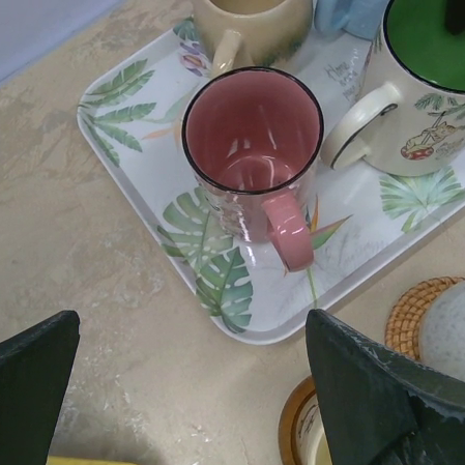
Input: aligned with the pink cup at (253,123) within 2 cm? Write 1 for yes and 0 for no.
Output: 0
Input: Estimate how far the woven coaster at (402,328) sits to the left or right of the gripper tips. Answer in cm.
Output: right 15.9 cm
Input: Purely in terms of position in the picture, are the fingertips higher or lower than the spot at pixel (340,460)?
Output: higher
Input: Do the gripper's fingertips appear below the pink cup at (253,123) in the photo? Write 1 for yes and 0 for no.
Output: 1
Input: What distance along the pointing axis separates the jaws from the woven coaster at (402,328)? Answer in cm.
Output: 8.7 cm
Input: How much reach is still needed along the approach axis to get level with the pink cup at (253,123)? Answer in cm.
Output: 19.0 cm
